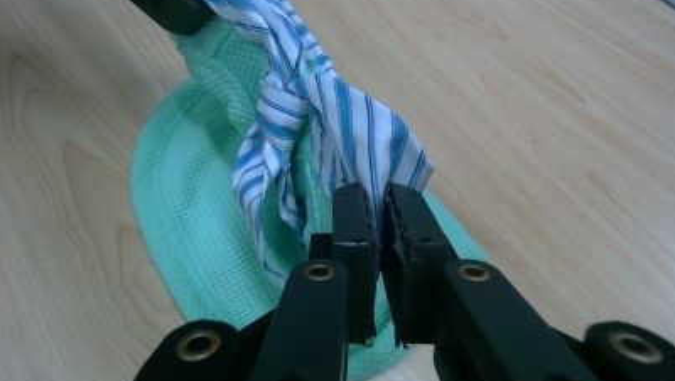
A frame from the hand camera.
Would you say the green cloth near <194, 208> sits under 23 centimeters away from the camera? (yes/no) yes
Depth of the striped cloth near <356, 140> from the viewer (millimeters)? 96 millimeters
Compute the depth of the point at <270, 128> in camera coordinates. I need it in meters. 0.115 meters
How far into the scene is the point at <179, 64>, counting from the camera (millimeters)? 217 millimeters
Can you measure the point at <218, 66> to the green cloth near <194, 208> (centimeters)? 6.5 centimeters
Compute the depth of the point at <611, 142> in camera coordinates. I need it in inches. 9.1 inches
